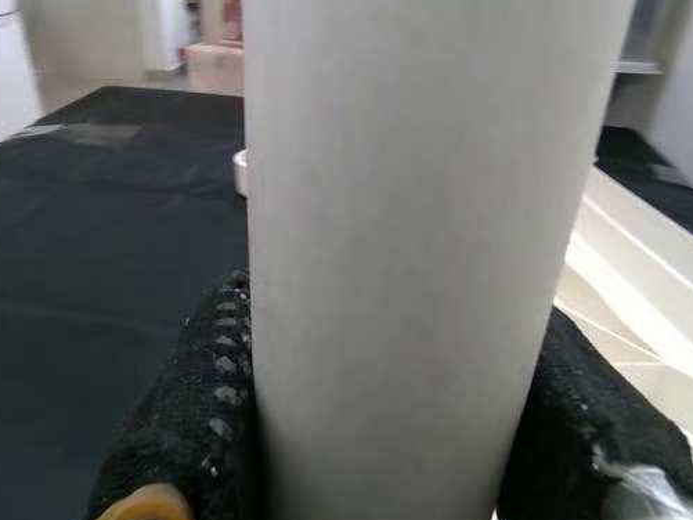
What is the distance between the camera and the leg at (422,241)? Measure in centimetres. 5.1 centimetres, roughly.
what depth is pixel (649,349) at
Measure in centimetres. Maybe 34.5 centimetres.
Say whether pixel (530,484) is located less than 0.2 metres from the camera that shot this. Yes.
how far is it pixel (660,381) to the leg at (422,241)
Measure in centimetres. roughly 32.3 centimetres
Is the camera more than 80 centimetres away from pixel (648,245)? No.
